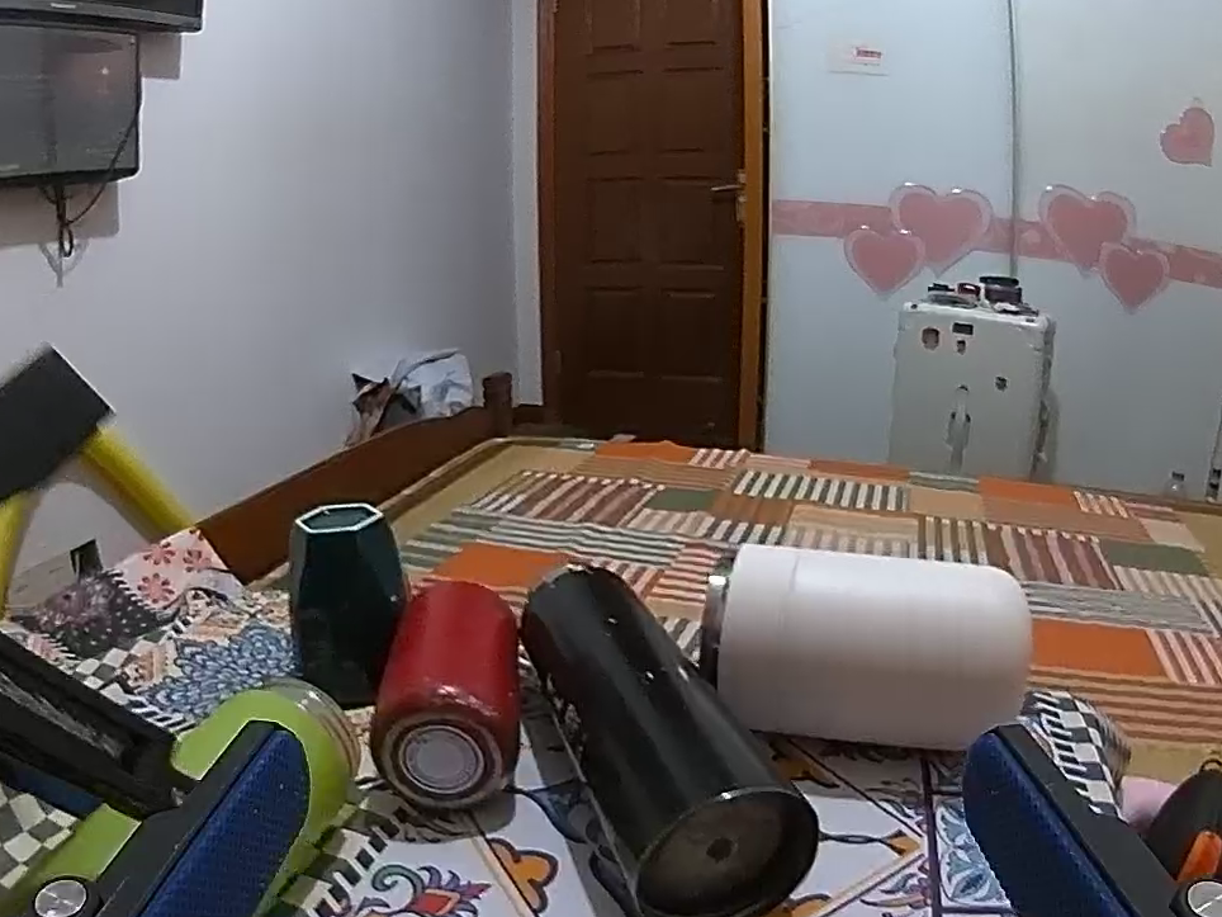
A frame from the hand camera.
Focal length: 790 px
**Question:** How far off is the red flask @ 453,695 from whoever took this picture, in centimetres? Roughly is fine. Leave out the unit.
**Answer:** 28

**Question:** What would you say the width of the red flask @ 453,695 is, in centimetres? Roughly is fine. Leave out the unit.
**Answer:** 5

